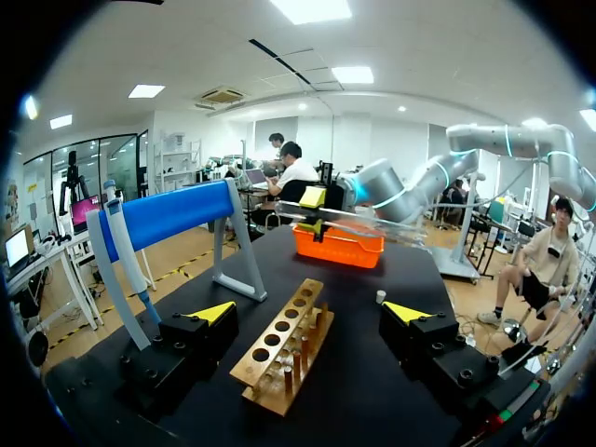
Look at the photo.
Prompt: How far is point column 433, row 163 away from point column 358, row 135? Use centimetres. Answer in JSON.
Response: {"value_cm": 488.2}

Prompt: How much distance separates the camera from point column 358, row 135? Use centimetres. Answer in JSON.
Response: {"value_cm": 465.0}

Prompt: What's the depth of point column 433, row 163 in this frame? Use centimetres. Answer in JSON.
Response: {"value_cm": 49.0}

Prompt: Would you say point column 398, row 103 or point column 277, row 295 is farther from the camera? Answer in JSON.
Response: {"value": "point column 398, row 103"}

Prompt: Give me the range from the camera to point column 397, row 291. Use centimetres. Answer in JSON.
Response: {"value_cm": 47.5}

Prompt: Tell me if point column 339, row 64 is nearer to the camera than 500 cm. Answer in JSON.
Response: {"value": true}

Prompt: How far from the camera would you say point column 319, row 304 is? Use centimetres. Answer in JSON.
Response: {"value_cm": 43.2}

